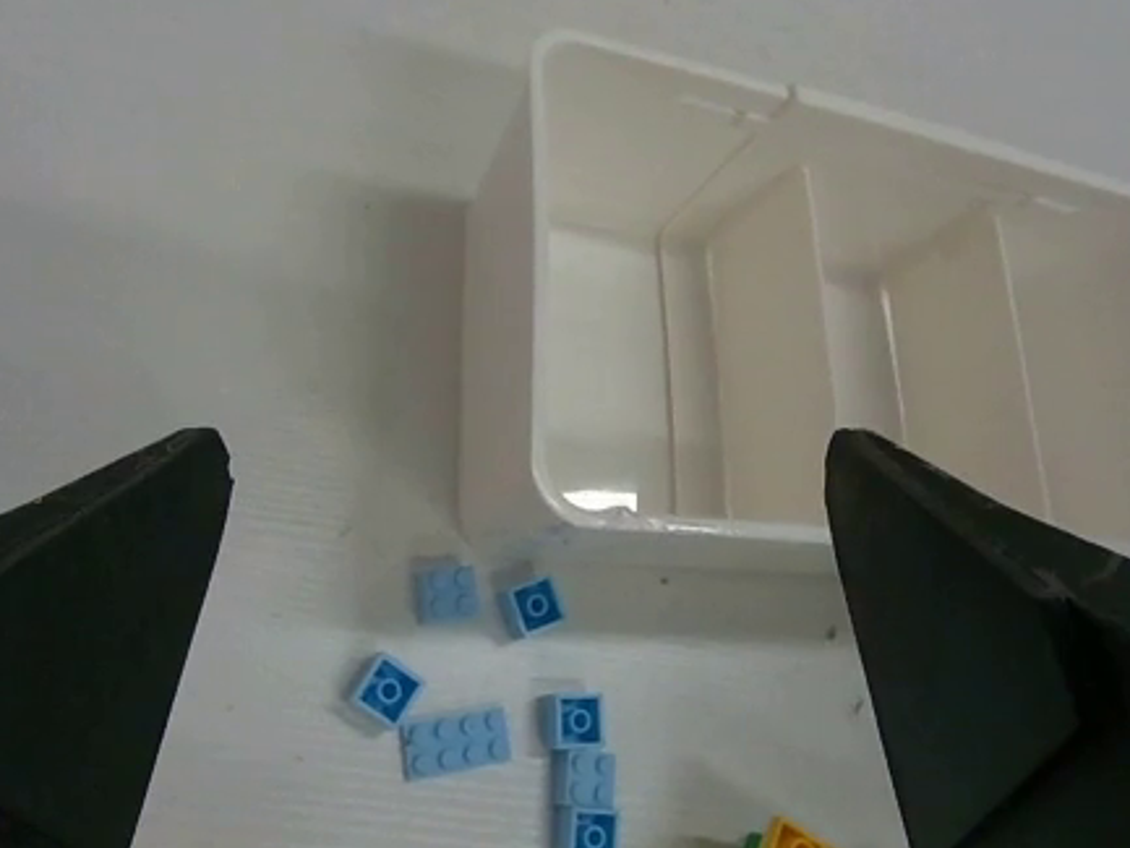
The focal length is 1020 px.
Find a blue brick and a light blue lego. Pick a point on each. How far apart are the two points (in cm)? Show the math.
Blue brick: pixel (460, 742), depth ≈ 30.0 cm
Light blue lego: pixel (583, 833), depth ≈ 29.8 cm
Difference across the image ≈ 4.5 cm
Depth difference = 30.0 - 29.8 = 0.2 cm
Distance = √(difference across the image² + depth difference²) = √(4.5² + 0.2²) = 4.5 cm
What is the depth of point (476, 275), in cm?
33.1
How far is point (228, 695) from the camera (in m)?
0.279
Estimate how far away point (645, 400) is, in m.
0.365
